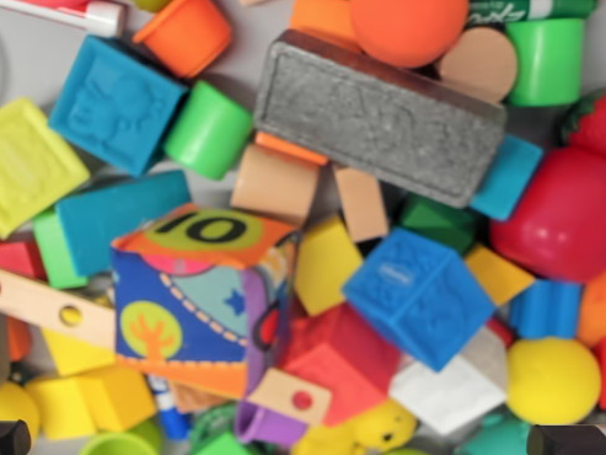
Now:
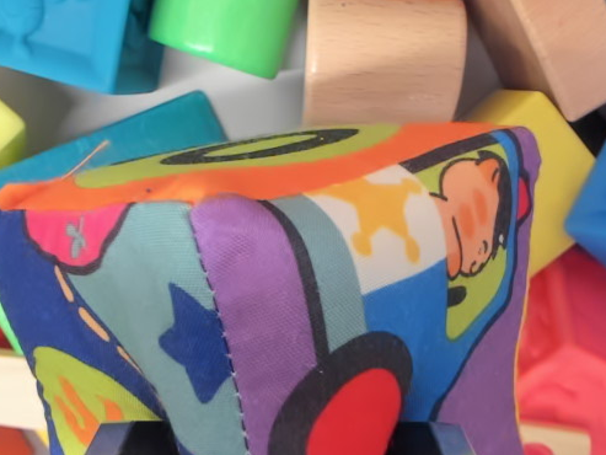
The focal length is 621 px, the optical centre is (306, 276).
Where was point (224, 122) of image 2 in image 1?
[190, 190]
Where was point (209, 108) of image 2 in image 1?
[184, 181]
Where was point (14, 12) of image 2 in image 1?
[101, 129]
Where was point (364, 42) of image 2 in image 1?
[266, 180]
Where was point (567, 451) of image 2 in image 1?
[319, 398]
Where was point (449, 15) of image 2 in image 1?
[310, 176]
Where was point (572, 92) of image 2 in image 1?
[356, 229]
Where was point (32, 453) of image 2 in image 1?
[31, 340]
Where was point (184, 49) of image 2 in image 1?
[179, 159]
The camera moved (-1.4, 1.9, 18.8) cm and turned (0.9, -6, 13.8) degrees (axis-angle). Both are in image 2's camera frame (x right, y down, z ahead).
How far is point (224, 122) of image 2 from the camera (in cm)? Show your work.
In image 1: (190, 190)
Lens distortion: small
Corrected for the turn = (190, 190) rotated by (-0.9, 6, -13.8) degrees = (240, 223)
Shift in y = 223 − 122 = 101 px
Pixels from centre = 223 − 276 = -53 px
Depth = (focal length × move down − pixels from centre × move ahead) / shift = (621 × 1.9 − (-53) × 18.8) / 101 = (1179.9 − (-996.4)) / 101 = 2176.3 / 101 = 21.5 cm
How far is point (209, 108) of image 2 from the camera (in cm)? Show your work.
In image 1: (184, 181)
Lens distortion: small
Corrected for the turn = (184, 181) rotated by (-0.9, 6, -13.8) degrees = (232, 216)
Shift in y = 216 − 108 = 108 px
Pixels from centre = 216 − 276 = -60 px
Depth = (focal length × move down − pixels from centre × move ahead) / shift = (621 × 1.9 − (-60) × 18.8) / 108 = (1179.9 − (-1128)) / 108 = 2307.9 / 108 = 21.4 cm
